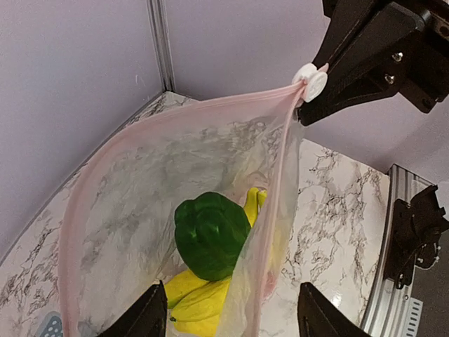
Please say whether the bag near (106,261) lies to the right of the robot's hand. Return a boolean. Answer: false
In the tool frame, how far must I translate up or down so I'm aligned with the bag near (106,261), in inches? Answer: You'd move 8.6 inches down.
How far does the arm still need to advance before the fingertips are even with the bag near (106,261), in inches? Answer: Around 8.4 inches forward.
